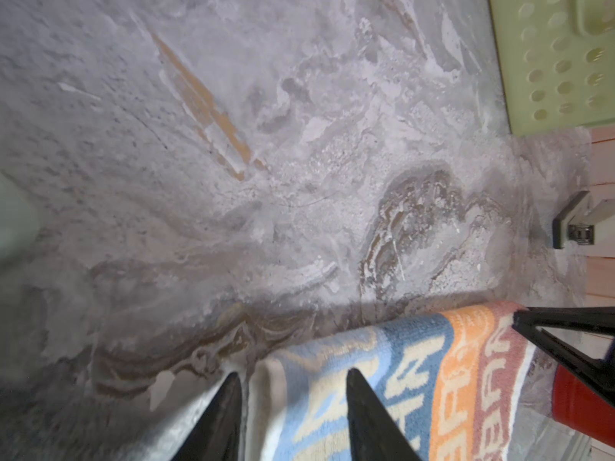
Along the viewing direction, how far away is the spot at x=391, y=39?
a: 43.3 inches b: 11.6 inches c: 6.0 inches d: 22.4 inches
=> c
Nearer to camera: the spot at x=117, y=351, or the spot at x=502, y=161?
a: the spot at x=502, y=161 b: the spot at x=117, y=351
=> b
Quick one: depth of the spot at x=410, y=443?
a: 3.3 inches b: 6.3 inches c: 11.9 inches
=> b
In this picture, how far from the camera is the spot at x=366, y=305?
a: 4.1 inches b: 5.8 inches
=> b
Work out how far the spot at x=140, y=76 is from the camera's viewpoint.
a: 3.2 inches b: 1.7 inches
=> a
